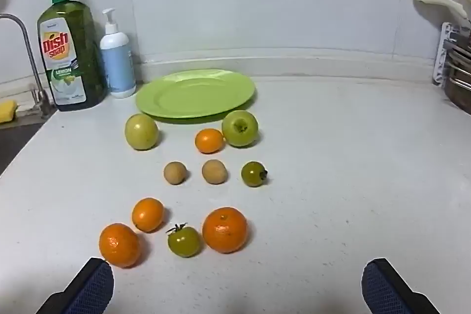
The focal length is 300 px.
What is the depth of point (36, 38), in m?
0.566
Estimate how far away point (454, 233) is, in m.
0.277
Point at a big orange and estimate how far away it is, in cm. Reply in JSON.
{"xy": [223, 225], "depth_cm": 26.6}
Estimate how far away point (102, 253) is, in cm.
25.5
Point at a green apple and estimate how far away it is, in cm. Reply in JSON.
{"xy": [239, 125], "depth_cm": 40.1}
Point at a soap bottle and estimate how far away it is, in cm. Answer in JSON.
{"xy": [114, 47], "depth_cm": 52.0}
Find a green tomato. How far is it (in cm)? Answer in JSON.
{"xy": [182, 238], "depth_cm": 26.6}
